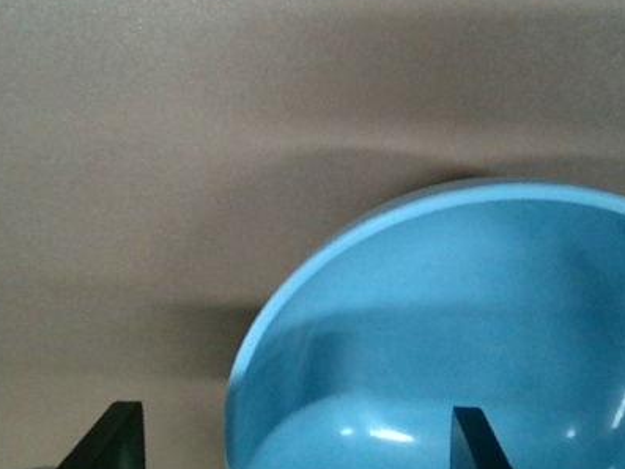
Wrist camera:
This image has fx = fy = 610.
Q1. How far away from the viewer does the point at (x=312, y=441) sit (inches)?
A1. About 7.3 in from the camera.

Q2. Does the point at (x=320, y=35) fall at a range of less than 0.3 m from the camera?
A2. Yep.

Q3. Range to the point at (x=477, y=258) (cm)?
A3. Somewhere near 17.7 cm.

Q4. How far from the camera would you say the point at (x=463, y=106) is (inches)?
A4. I'd estimate 6.7 in.

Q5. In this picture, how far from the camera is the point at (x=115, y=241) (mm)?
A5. I'd estimate 195 mm.

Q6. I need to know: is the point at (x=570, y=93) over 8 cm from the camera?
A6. Yep.

